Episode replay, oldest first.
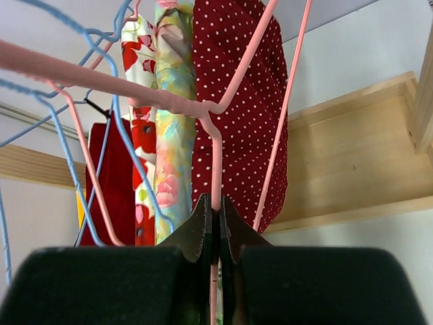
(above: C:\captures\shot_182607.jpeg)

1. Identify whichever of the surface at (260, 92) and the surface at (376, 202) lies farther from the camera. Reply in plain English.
Depth comparison of the surface at (260, 92) and the surface at (376, 202): the farther is the surface at (376, 202).
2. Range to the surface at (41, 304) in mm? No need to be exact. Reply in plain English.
The surface at (41, 304) lies at roughly 30 mm from the camera.
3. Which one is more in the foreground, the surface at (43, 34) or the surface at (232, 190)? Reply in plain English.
Of the surface at (43, 34) and the surface at (232, 190), the shallower in depth is the surface at (232, 190).
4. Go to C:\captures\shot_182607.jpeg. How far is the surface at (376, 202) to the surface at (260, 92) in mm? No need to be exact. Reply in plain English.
The surface at (376, 202) and the surface at (260, 92) are 318 mm apart.
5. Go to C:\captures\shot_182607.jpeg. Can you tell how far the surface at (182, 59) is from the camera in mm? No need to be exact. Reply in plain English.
The estimated depth of the surface at (182, 59) from the camera is 338 mm.
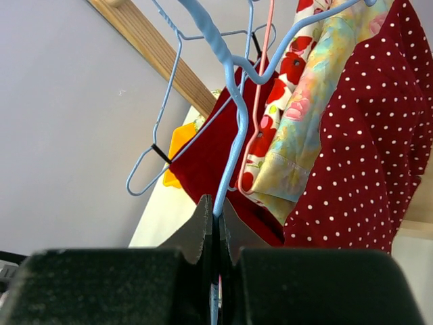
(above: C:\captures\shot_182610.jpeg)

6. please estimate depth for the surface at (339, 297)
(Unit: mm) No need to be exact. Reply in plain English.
In this image, the depth of the surface at (339, 297) is roughly 30 mm.
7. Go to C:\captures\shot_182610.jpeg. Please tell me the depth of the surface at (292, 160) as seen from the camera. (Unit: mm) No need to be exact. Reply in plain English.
The scene depth at the surface at (292, 160) is 321 mm.
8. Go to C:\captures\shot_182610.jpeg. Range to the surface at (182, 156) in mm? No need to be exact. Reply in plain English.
Measured from the camera, the surface at (182, 156) is 409 mm away.
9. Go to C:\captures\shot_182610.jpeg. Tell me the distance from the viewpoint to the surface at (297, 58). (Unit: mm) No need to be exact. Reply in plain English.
As far as I can tell, the surface at (297, 58) is 378 mm from the camera.
